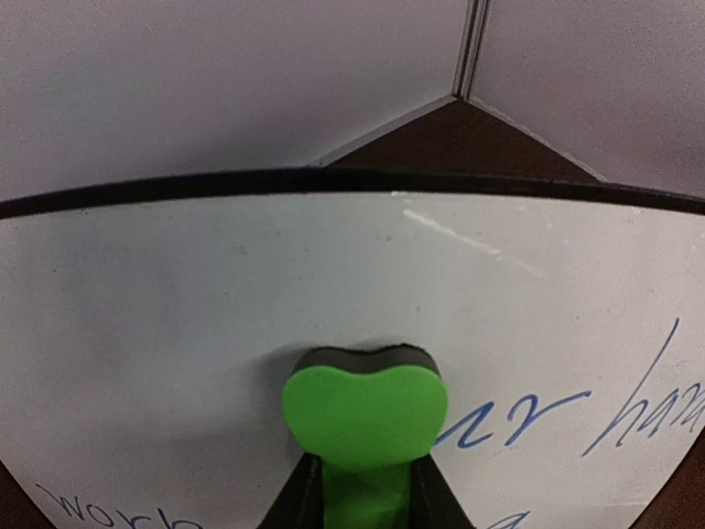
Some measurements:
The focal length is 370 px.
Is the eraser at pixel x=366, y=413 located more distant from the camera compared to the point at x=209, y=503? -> No
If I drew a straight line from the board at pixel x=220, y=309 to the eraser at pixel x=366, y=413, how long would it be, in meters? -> Around 0.042 meters
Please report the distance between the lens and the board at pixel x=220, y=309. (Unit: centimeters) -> Around 8.3 centimeters
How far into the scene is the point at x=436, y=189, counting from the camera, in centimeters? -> Around 7.8 centimeters
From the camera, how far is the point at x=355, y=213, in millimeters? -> Around 78 millimeters
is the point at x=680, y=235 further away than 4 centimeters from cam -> Yes
